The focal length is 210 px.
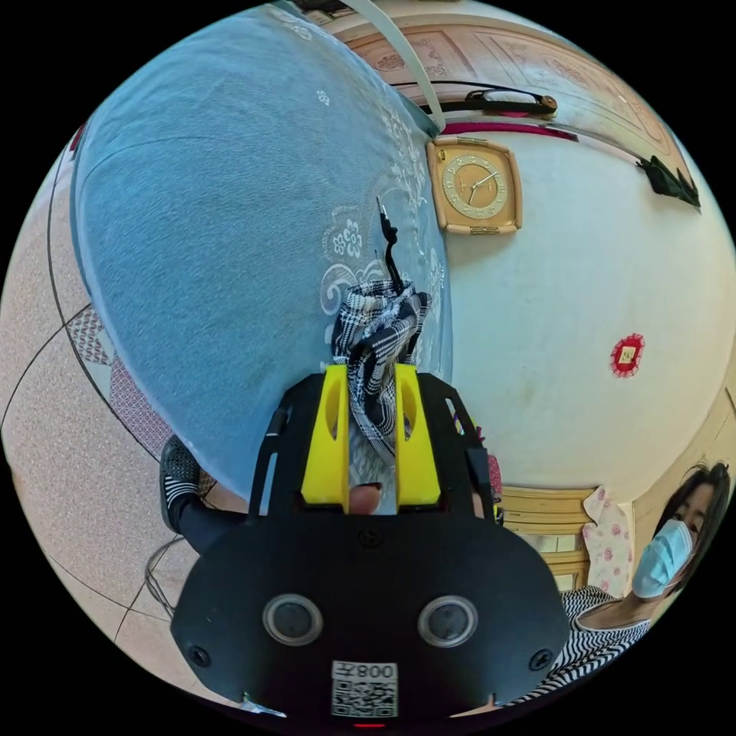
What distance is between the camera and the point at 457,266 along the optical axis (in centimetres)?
121.9

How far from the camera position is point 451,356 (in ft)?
5.077

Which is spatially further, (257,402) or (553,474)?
(553,474)

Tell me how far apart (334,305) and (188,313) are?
171mm

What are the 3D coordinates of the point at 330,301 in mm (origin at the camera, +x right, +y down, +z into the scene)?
(-50, -88, 246)

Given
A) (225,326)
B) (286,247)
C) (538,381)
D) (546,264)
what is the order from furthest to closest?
(538,381), (546,264), (286,247), (225,326)

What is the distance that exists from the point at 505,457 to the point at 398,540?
250.8 cm

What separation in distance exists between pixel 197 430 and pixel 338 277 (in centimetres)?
22.9

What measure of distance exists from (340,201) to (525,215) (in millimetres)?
1316

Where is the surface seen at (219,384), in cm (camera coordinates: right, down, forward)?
(-11.6, 0.7, 13.9)

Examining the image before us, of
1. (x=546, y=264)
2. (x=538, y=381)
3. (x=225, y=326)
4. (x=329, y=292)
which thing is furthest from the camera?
(x=538, y=381)

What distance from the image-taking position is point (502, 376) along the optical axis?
150.6 centimetres

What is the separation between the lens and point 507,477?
6.836ft

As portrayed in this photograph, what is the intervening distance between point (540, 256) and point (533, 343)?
600mm

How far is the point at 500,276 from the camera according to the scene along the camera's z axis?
1.137 metres

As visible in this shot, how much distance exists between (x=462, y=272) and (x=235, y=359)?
1.441 meters

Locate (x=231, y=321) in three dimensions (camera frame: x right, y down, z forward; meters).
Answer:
(-0.106, -0.040, 0.139)

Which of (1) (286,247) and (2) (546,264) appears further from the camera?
(2) (546,264)

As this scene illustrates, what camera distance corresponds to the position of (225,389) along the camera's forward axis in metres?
0.144

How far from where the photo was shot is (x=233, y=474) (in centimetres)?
15.1

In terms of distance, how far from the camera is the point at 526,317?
1.196m

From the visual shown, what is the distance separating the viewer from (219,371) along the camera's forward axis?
0.449 ft

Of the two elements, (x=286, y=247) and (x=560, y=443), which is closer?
(x=286, y=247)
